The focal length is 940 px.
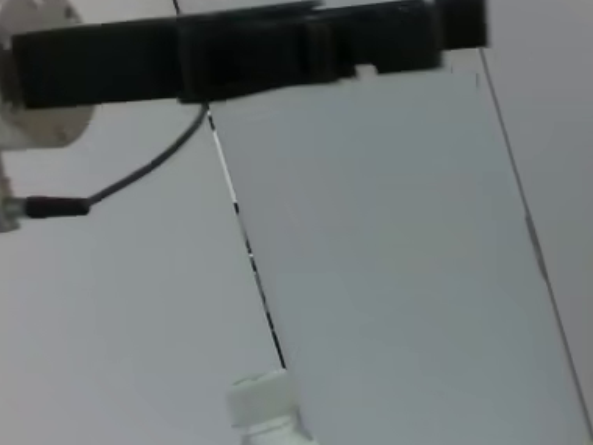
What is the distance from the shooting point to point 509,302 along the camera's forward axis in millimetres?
706

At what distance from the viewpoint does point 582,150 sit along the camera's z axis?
616mm

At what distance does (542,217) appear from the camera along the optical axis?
0.66 m

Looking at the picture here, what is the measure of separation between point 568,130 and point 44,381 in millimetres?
542

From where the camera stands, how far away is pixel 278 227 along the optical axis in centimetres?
95.6

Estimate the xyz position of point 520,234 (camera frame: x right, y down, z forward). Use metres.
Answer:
(0.164, 0.009, 0.681)

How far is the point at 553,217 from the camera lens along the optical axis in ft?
2.13

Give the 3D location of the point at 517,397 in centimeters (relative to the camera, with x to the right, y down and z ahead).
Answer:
(17.2, 13.7, 72.4)

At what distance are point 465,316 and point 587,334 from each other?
12.4cm

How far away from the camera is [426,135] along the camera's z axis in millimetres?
741

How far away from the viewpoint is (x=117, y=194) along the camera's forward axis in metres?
0.96

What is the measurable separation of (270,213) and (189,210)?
0.09 m

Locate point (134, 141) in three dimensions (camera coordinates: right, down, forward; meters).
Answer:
(-0.161, -0.081, 0.973)

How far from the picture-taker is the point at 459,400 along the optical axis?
783 millimetres

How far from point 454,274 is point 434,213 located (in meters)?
0.05

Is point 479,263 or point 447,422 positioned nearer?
point 479,263

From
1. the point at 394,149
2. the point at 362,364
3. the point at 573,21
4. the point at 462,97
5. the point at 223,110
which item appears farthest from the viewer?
the point at 223,110

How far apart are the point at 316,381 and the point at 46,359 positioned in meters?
0.26

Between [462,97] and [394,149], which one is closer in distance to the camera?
[462,97]

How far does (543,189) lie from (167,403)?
47.0 centimetres

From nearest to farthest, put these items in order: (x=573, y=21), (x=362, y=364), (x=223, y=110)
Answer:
(x=573, y=21) < (x=362, y=364) < (x=223, y=110)

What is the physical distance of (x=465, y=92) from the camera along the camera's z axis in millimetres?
695

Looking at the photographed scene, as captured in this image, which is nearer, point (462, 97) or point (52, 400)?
point (462, 97)
